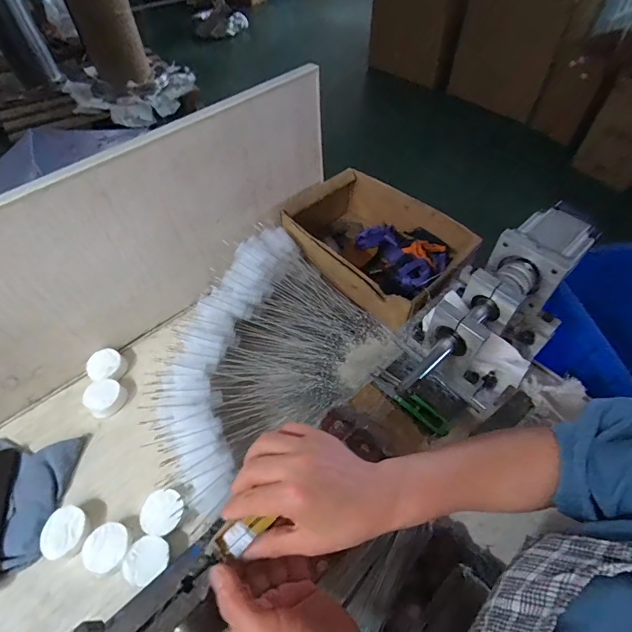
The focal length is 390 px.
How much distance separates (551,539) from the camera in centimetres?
29.3

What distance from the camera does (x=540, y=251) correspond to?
0.47 m

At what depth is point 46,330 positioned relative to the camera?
50.1cm

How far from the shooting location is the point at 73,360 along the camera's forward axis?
555mm

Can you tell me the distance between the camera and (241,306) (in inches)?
21.63

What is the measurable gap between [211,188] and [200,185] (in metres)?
0.02

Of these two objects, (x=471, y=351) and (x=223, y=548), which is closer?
(x=223, y=548)

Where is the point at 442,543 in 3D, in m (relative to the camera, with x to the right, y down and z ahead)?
(0.139, 0.249, 0.422)

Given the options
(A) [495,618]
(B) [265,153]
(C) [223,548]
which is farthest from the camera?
(B) [265,153]

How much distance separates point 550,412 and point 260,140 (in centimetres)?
55.8

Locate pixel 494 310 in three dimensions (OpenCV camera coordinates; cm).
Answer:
(21.0, -0.6, 45.3)

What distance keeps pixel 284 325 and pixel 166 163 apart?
0.26 meters

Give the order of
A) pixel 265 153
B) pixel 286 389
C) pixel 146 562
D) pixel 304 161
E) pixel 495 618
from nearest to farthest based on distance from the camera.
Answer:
pixel 495 618
pixel 146 562
pixel 286 389
pixel 265 153
pixel 304 161

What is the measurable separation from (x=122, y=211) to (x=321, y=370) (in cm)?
33.3

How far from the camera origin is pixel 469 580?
0.40 metres

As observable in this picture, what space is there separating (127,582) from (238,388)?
23.0cm

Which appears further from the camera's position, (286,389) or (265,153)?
(265,153)

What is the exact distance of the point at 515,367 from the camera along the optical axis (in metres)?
0.48

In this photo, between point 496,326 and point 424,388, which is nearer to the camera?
point 496,326

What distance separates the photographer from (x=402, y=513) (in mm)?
295

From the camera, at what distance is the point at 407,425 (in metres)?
0.47

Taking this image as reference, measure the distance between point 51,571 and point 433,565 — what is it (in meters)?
0.42

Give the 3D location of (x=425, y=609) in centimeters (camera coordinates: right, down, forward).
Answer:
(11.2, 30.2, 39.6)
